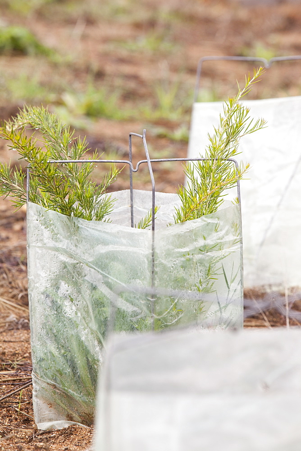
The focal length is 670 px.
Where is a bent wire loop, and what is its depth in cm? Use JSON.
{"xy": [132, 170], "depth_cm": 88.3}
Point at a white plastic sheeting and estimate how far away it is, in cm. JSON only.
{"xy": [104, 283], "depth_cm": 87.1}
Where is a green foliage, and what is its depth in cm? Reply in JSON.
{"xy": [216, 163], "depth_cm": 86.9}
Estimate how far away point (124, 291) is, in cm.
86.3
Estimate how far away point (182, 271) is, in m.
0.864
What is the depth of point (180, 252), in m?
0.853
